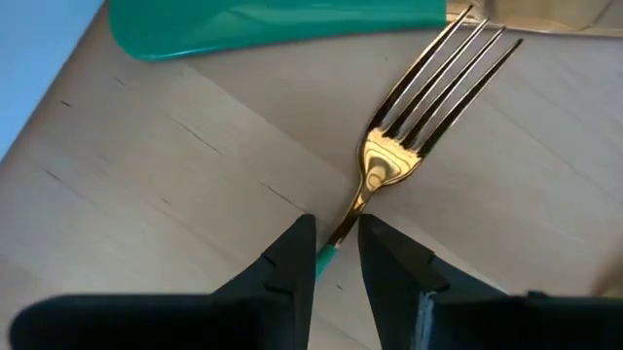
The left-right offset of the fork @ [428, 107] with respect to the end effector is 1.0 inches to the right.
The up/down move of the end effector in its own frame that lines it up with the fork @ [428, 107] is 1.6 inches up.
